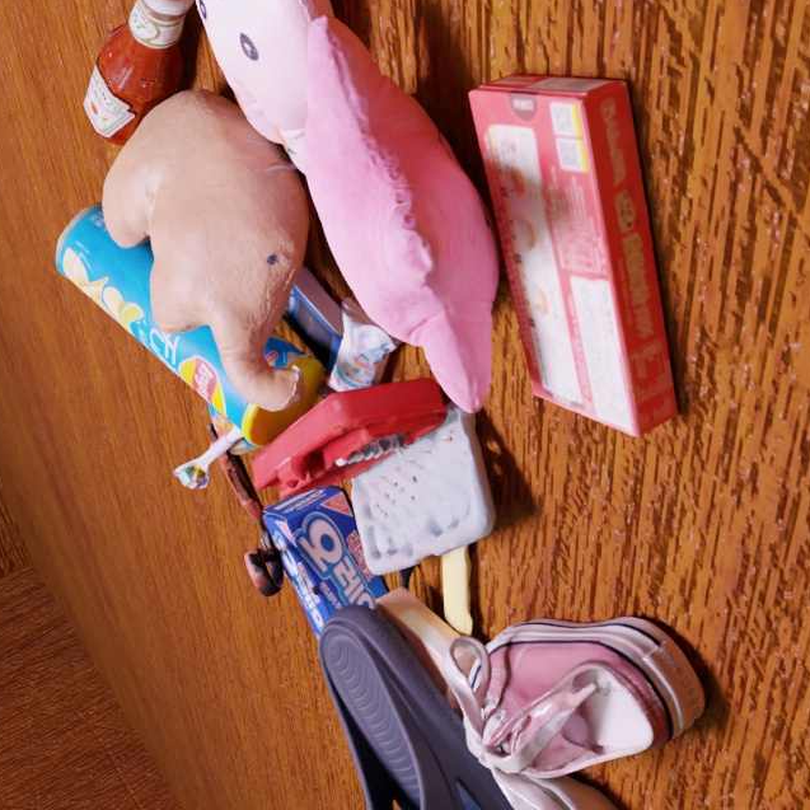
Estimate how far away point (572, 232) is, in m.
0.493
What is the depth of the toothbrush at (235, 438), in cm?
86.0
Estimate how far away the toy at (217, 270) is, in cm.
74.2
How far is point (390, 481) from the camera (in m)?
0.684
